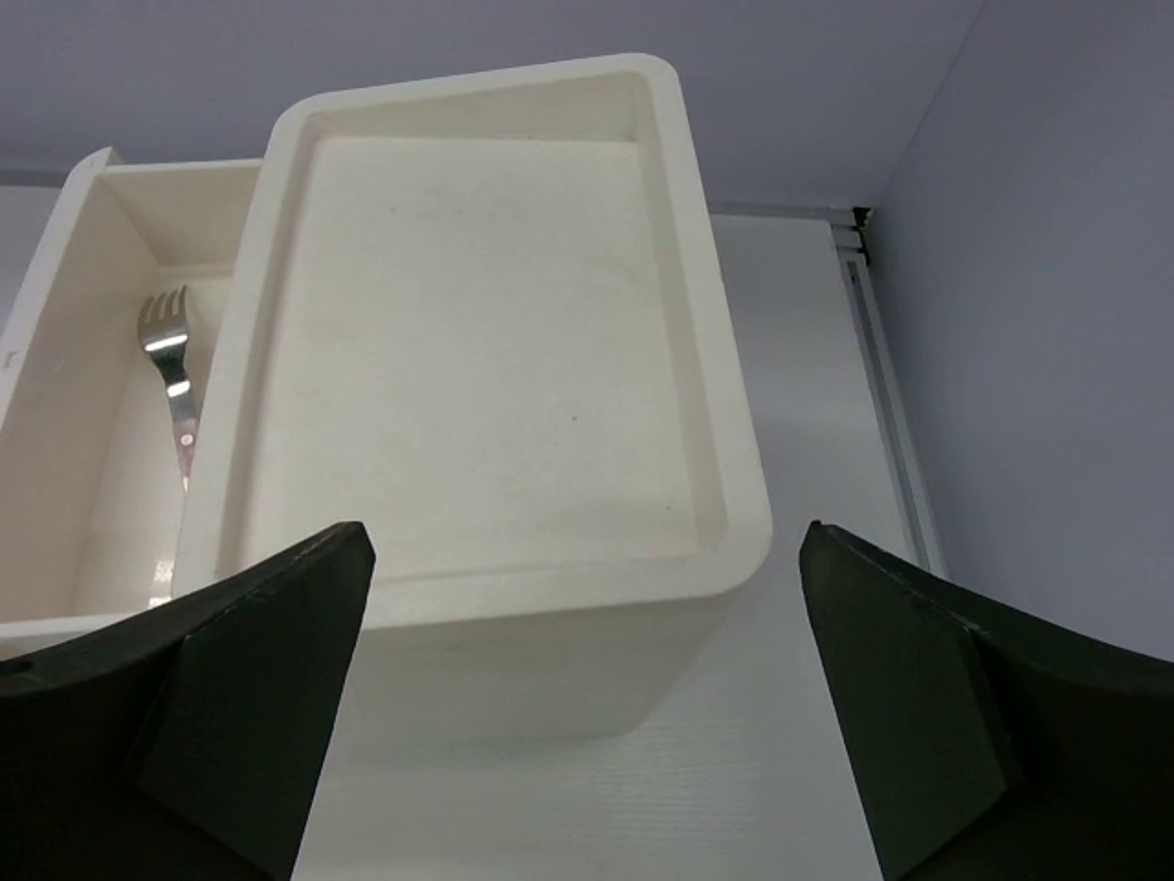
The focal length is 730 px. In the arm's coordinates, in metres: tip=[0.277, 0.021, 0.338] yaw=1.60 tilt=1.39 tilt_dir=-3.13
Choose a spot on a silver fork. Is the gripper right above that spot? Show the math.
Silver fork: at (166, 312)
Where the gripper would land: (550, 751)
Error right in the image ≈ -0.208 m
Error up in the image ≈ 0.186 m
Image right, in the arm's axes = (cos(yaw), sin(yaw)) = (cos(1.60), sin(1.60)) = (-0.029, 1.000)
Image up, in the arm's axes = (-sin(yaw), cos(yaw)) = (-1.000, -0.029)
Move = error right * image right + error up * image up = -0.208 * (-0.029, 1.000) + 0.186 * (-1.000, -0.029) = (-0.180, -0.213) m
Goal = tip + move = (0.277, 0.021) + (-0.180, -0.213) = (0.097, -0.192) m
Distance to move = sqrt((-0.180)^2 + (-0.213)^2) = 0.279 m
Lined up (within 0.02 m)? 0.279 >= 0.02, so no
